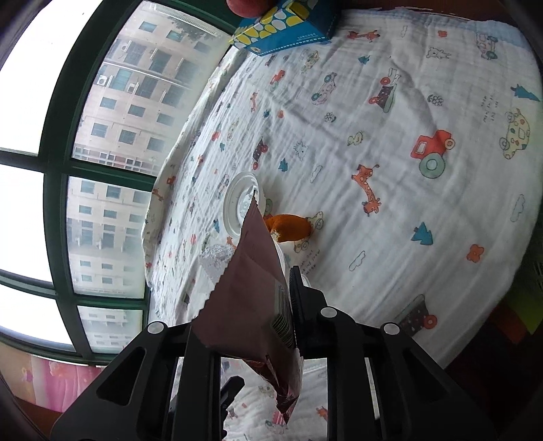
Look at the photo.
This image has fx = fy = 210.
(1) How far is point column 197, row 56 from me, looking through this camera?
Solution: Looking through the camera, point column 197, row 56 is about 49.1 centimetres away.
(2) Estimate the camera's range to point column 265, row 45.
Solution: The distance between the lens and point column 265, row 45 is 30.7 centimetres.
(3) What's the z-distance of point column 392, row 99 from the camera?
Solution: Looking through the camera, point column 392, row 99 is about 15.3 centimetres away.
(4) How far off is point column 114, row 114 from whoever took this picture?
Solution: The camera is separated from point column 114, row 114 by 44.5 centimetres.
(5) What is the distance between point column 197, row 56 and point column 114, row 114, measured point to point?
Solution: Measured in 3D, the distance from point column 197, row 56 to point column 114, row 114 is 32.2 centimetres.
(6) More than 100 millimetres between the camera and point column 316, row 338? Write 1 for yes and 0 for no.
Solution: 0
